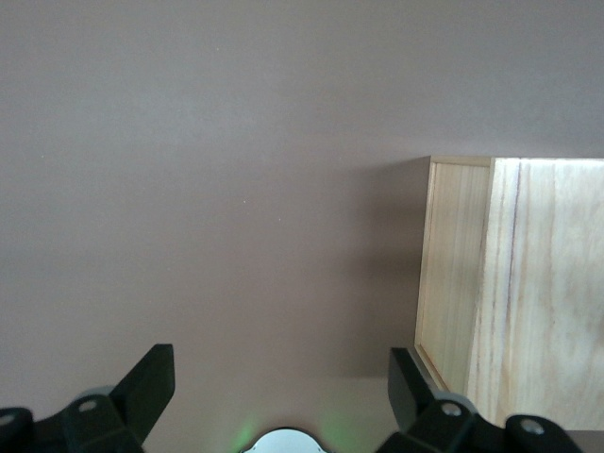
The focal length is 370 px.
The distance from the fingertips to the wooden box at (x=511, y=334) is 38.6 centimeters.
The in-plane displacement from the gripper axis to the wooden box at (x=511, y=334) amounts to 26.0 centimeters to the right and 8.8 centimeters down.
